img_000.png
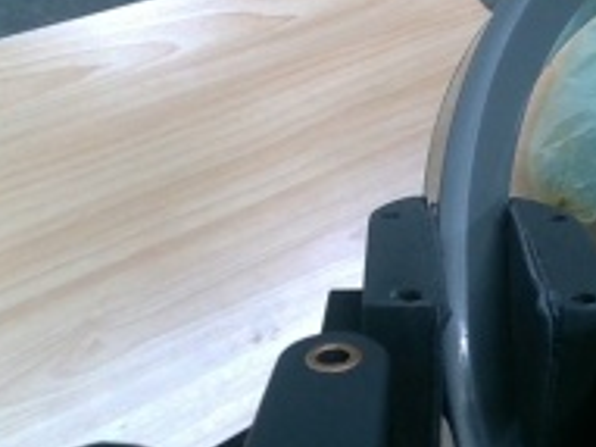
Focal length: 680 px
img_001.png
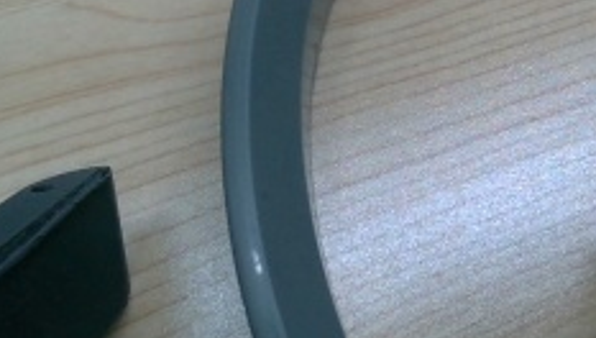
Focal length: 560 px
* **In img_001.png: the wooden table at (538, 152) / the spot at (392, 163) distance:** 1 inch
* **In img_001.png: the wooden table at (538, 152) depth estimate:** 4 inches
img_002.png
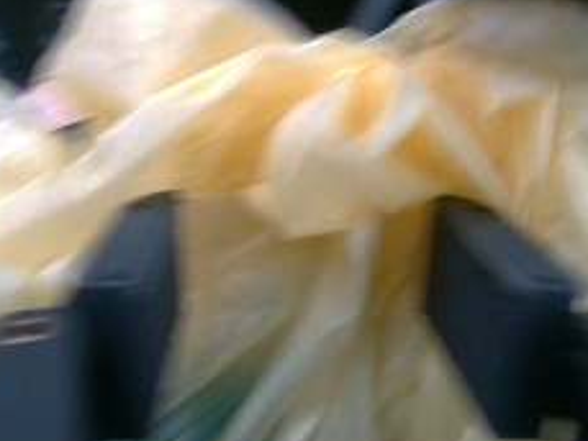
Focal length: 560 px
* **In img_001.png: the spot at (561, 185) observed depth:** 4 inches
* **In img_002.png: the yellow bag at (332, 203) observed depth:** 4 inches
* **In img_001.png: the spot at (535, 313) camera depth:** 4 inches
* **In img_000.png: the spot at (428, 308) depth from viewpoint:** 3 inches
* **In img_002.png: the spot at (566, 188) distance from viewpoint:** 4 inches
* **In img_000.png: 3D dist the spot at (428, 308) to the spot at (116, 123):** 15 inches
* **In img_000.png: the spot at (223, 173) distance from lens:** 17 inches
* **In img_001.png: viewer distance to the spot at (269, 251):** 3 inches
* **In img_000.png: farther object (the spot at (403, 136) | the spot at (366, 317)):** the spot at (403, 136)
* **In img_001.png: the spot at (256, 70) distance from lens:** 4 inches
